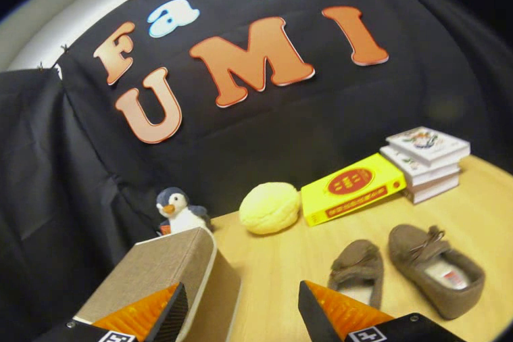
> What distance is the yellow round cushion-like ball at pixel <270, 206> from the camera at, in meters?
0.534 meters.
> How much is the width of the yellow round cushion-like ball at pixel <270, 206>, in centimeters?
15.1 centimeters.
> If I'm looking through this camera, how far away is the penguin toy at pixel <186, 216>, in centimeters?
65.7 centimeters.
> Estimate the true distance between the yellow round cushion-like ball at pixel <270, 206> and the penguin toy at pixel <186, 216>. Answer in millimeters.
273 millimeters.
